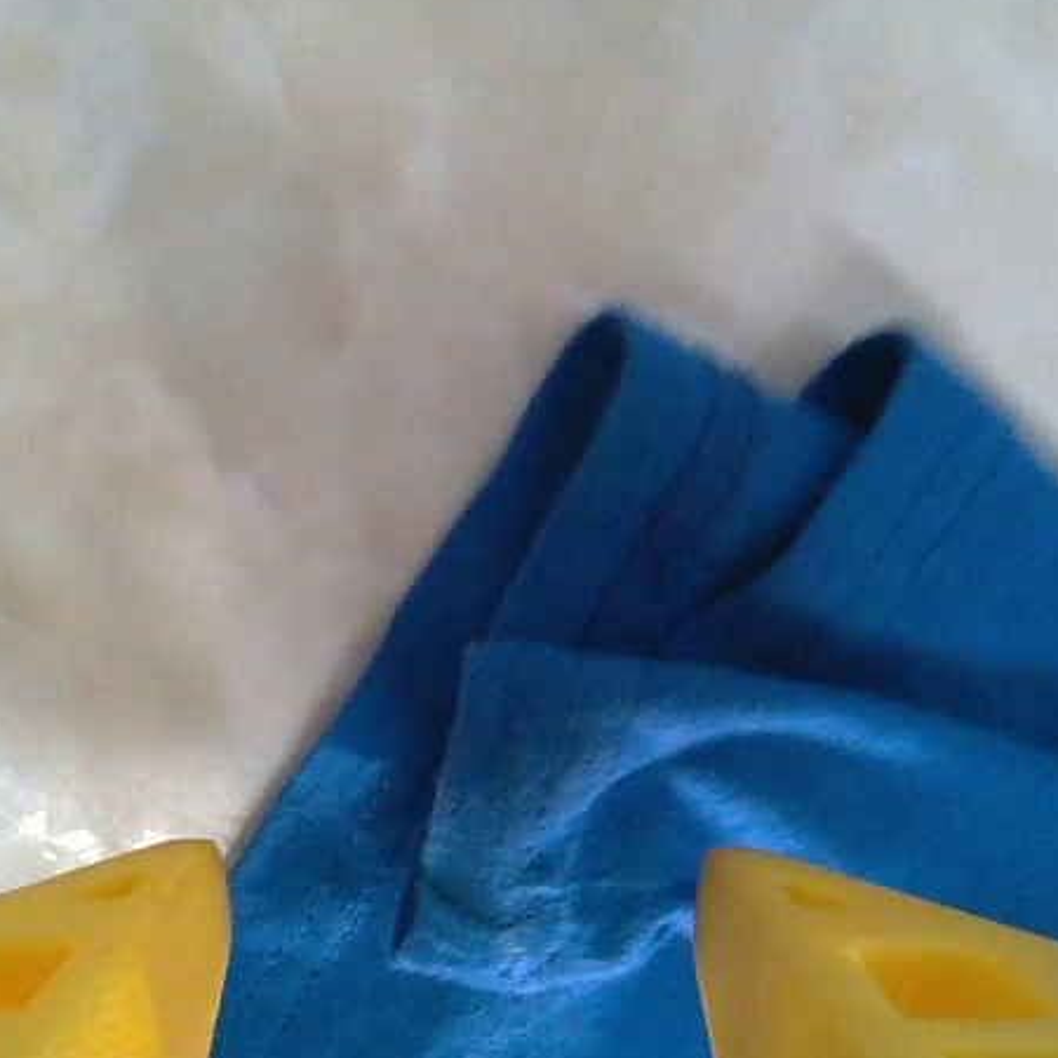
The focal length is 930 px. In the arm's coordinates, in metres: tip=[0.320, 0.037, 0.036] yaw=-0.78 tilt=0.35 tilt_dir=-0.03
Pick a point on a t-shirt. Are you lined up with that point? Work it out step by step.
T-shirt: at (659, 784)
Spot straight below the gripper: (421, 804)
Gap right in the picture: about 0.030 m
Gap up in the picture: about 0.001 m
Picture right, in the arm's axes = (cos(yaw), sin(yaw)) = (cos(-0.78), sin(-0.78)) = (0.711, -0.703)
Picture up, in the arm's axes = (-sin(yaw), cos(yaw)) = (0.703, 0.711)
Move = gap right * picture right + gap up * picture up = 0.030 * (0.711, -0.703) + 0.001 * (0.703, 0.711) = (0.022, -0.020) m
New position = tip + move = (0.320, 0.037) + (0.022, -0.020) = (0.342, 0.017) m
Length of the move = sqrt(0.022^2 + (-0.020)^2) = 0.030 m
Lined up (within 0.02 m)? 0.030 >= 0.02, so no
